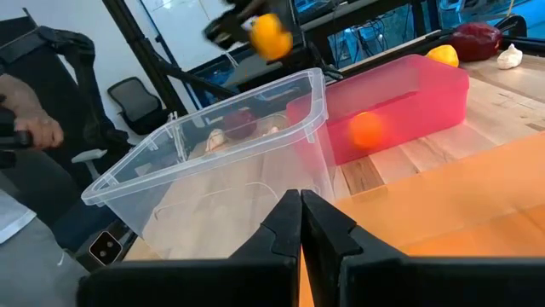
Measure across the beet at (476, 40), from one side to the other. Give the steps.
Actual span ~ 7.1 cm
Opposite edges: (476, 22), (476, 60)
Apparent span = 60 - 22 = 38 px
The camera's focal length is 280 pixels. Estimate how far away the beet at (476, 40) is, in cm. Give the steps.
Distance = focal length * actual span / apparent span = 280 * 7.1 / 38 = 52.3 cm
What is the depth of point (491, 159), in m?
0.220
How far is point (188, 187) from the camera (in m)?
0.246
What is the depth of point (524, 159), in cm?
21.5
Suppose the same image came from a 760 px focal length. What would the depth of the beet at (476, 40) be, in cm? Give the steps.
Distance = focal length * actual span / apparent span = 760 * 7.1 / 38 = 142.0 cm
